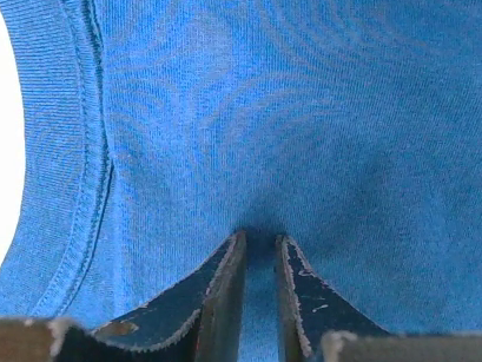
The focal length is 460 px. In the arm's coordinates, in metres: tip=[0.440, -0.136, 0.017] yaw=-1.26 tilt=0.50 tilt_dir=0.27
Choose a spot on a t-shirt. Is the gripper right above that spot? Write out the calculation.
T-shirt: at (409, 87)
Going straight down, the gripper lands at: (259, 244)
Gap right in the image ≈ 0.043 m
Gap up in the image ≈ 0.050 m
Image right, in the arm's axes = (cos(yaw), sin(yaw)) = (cos(-1.26), sin(-1.26)) = (0.306, -0.952)
Image up, in the arm's axes = (-sin(yaw), cos(yaw)) = (0.952, 0.306)
Move = gap right × image right + gap up × image up = 0.043 × (0.306, -0.952) + 0.050 × (0.952, 0.306) = (0.061, -0.026) m
Goal = tip + move = (0.440, -0.136) + (0.061, -0.026) = (0.501, -0.162) m
Distance to move = √(0.061² + (-0.026)²) = 0.066 m
Lined up (within 0.02 m)? 0.066 ≥ 0.02, so no
